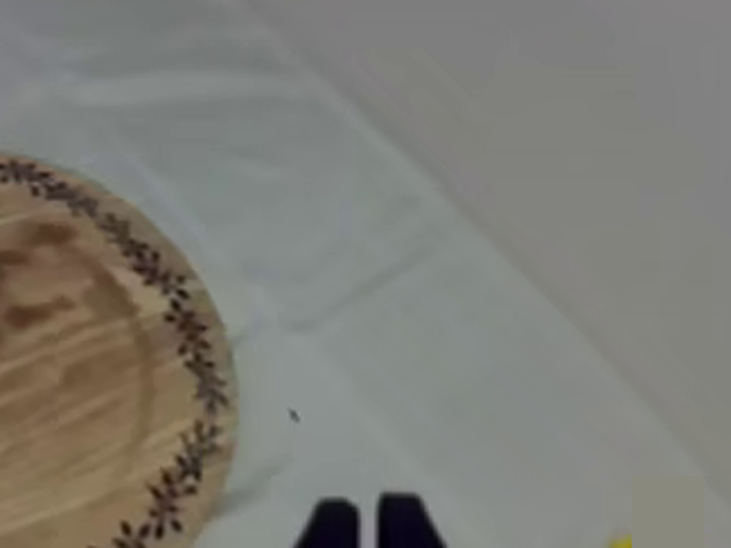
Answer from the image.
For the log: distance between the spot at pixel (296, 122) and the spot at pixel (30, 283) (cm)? The distance is about 25 cm.
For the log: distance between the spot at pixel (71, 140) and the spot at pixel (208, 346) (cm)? The distance is about 18 cm.
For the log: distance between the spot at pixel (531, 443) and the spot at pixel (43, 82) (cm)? The distance is about 42 cm.
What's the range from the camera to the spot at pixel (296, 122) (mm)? About 658 mm from the camera.
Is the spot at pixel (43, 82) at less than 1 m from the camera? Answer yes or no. yes
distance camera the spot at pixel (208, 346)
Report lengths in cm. Maybe 50 cm.
